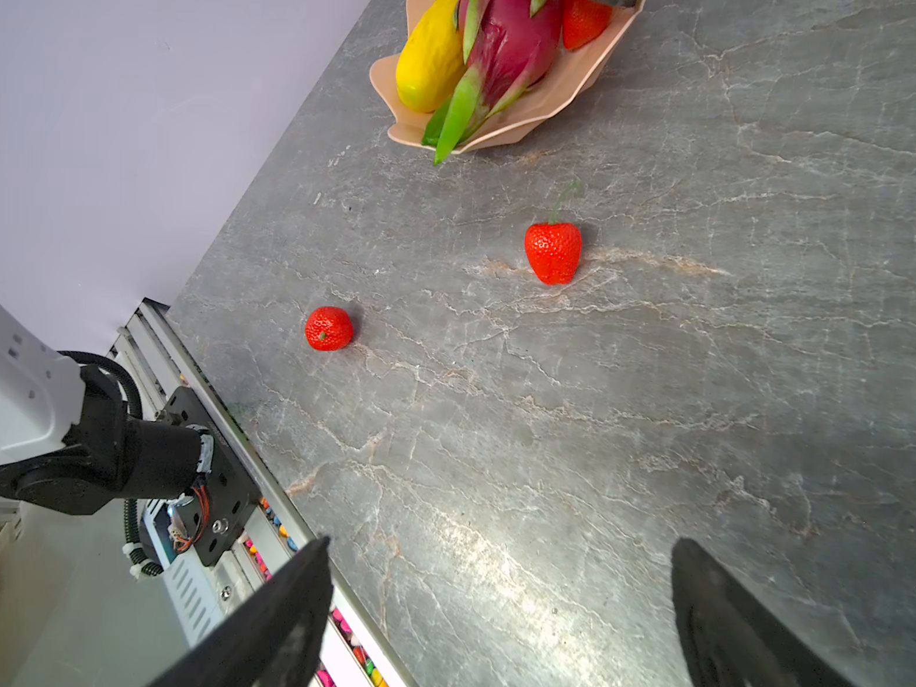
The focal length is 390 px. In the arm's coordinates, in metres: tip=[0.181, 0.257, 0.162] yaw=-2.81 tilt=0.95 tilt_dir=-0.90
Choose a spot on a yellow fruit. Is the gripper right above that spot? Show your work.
Yellow fruit: pixel (429, 69)
Where the gripper would land: (610, 537)
Offset right in the image ~ -0.081 m
Offset up in the image ~ 0.304 m
Image right, in the arm's axes = (cos(yaw), sin(yaw)) = (cos(-2.81), sin(-2.81)) = (-0.946, -0.326)
Image up, in the arm's axes = (-sin(yaw), cos(yaw)) = (0.326, -0.946)
Move = offset right * image right + offset up * image up = -0.081 * (-0.946, -0.326) + 0.304 * (0.326, -0.946) = (0.176, -0.261) m
New position = tip + move = (0.181, 0.257) + (0.176, -0.261) = (0.357, -0.004) m
Length of the move = sqrt(0.176**2 + (-0.261)**2) = 0.315 m
Lined up (within 0.02 m)? 0.315 >= 0.02, so no
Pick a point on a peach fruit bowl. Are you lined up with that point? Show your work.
Peach fruit bowl: pixel (577, 66)
Where the gripper would land: (610, 537)
Offset right in the image ~ 0.021 m (as if seen from straight overhead; perspective puts the point's pixel left of the landing spot)
Offset up in the image ~ 0.292 m
Image right, in the arm's axes = (cos(yaw), sin(yaw)) = (cos(-2.81), sin(-2.81)) = (-0.946, -0.326)
Image up, in the arm's axes = (-sin(yaw), cos(yaw)) = (0.326, -0.946)
Move = offset right * image right + offset up * image up = 0.021 * (-0.946, -0.326) + 0.292 * (0.326, -0.946) = (0.075, -0.283) m
New position = tip + move = (0.181, 0.257) + (0.075, -0.283) = (0.256, -0.026) m
Length of the move = sqrt(0.075**2 + (-0.283)**2) = 0.293 m
Lined up (within 0.02 m)? 0.293 >= 0.02, so no
